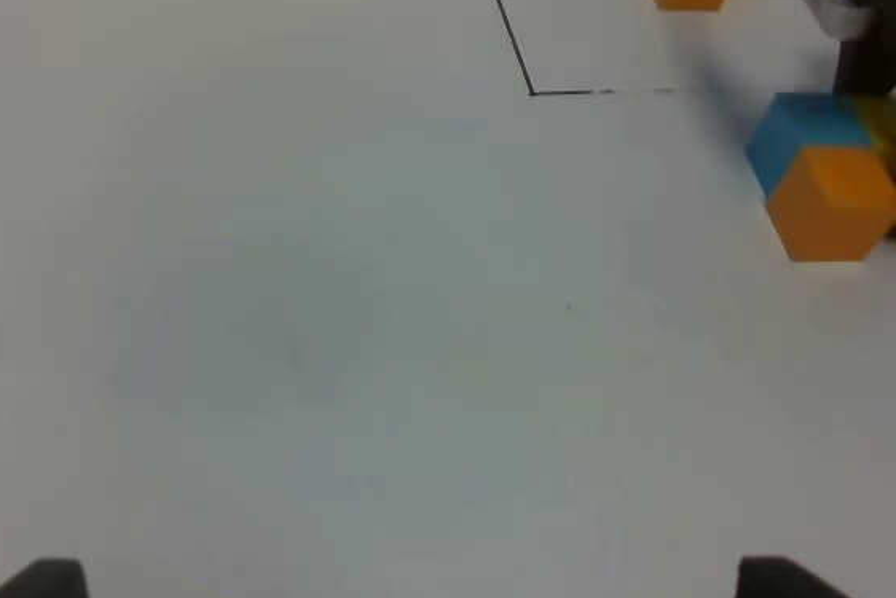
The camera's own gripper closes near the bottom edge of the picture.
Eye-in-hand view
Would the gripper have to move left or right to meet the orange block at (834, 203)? right
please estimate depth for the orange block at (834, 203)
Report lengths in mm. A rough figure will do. 446
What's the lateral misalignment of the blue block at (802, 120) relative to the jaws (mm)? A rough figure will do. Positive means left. -197
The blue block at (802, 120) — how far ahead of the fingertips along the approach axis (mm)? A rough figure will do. 376
